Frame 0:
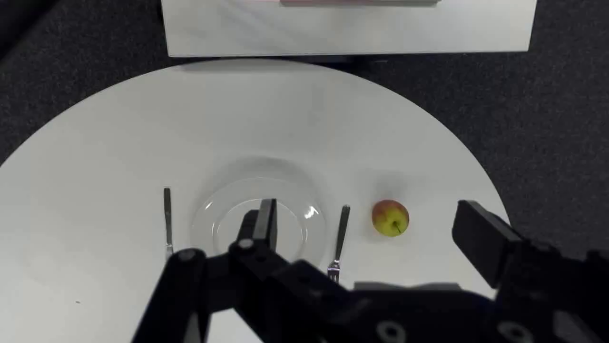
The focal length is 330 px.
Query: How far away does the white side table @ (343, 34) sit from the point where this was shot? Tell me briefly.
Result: It's roughly 512 millimeters from the lens.
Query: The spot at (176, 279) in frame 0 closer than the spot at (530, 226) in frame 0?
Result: Yep
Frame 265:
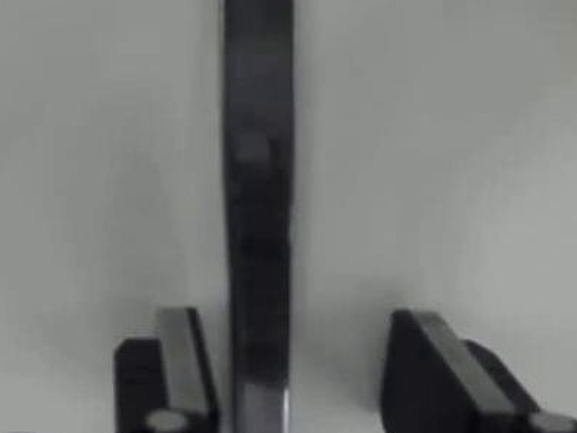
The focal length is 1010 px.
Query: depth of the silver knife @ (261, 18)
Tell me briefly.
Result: Estimated at 158 millimeters.
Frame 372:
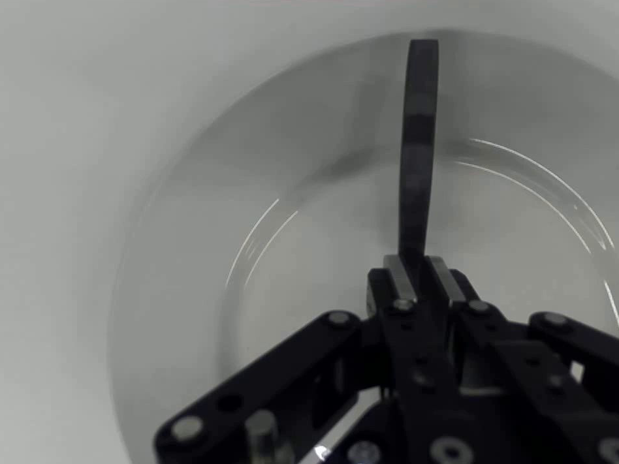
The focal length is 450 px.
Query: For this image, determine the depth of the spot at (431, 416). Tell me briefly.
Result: I'd estimate 76 millimeters.
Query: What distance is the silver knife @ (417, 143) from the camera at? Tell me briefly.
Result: I'd estimate 157 millimeters.
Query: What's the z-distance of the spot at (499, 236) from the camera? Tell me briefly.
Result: The depth is 187 millimeters.
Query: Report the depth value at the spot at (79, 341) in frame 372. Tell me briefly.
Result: It's 202 millimeters away.
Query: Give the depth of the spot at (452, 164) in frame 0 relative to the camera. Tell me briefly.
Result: It's about 630 millimeters away.
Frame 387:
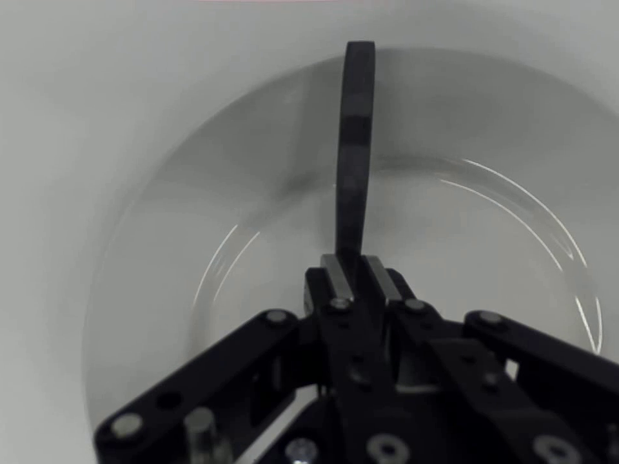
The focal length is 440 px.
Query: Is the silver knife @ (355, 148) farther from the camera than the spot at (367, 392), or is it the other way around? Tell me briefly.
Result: The silver knife @ (355, 148) sits farther back.
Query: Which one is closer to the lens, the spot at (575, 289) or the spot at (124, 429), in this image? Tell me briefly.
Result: That would be the spot at (124, 429).
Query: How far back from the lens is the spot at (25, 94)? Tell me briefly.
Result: I'd say 179 millimeters.
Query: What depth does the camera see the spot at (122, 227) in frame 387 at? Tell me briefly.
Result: Estimated at 165 millimeters.
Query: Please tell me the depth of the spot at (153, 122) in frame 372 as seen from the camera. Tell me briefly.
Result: The spot at (153, 122) in frame 372 sits about 193 millimeters away.
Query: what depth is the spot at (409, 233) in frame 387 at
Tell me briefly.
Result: It's about 193 millimeters away.
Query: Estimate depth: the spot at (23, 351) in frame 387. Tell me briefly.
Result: Maybe 188 millimeters.
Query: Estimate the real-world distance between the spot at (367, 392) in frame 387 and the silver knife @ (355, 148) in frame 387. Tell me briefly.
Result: About 97 millimeters, straight-line.
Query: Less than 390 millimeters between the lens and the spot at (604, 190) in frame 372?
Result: Yep
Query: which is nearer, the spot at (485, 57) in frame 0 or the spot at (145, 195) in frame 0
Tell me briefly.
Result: The spot at (145, 195) in frame 0 is in front.
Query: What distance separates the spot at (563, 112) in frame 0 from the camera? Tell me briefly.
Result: Roughly 1392 millimeters from the viewpoint.
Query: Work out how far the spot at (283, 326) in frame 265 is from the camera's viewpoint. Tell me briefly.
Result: I'd say 167 millimeters.
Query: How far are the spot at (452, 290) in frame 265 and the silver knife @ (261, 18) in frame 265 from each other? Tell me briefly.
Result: Roughly 55 millimeters in a straight line.
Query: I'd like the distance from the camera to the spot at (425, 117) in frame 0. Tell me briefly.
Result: Around 599 millimeters.
